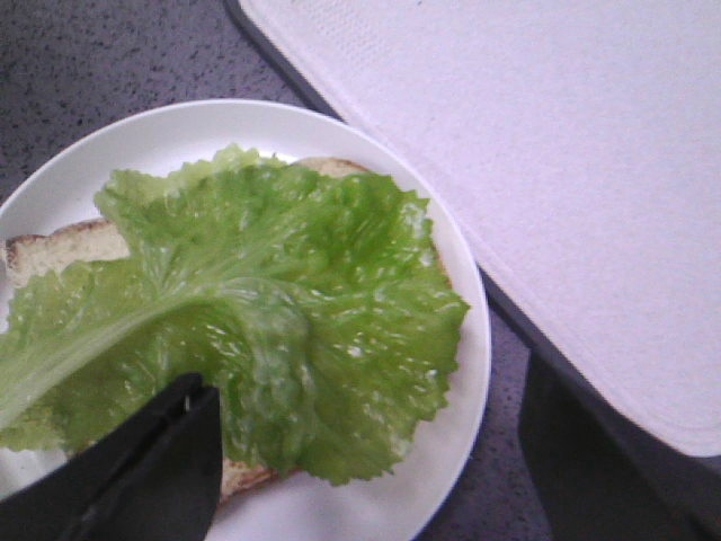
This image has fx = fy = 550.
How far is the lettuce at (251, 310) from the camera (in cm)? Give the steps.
Actual size ≈ 14.0 cm
Edges: (26, 286), (458, 333)
Size in the image = sqrt((458 - 26)^2 + (333 - 286)^2) = 435 px
Distance from the camera = focal length * actual size / size in the image = 550 * 14.0 / 435 = 17.7 cm
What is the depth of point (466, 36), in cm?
28.1
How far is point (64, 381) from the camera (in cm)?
16.4
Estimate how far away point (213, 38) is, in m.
0.265
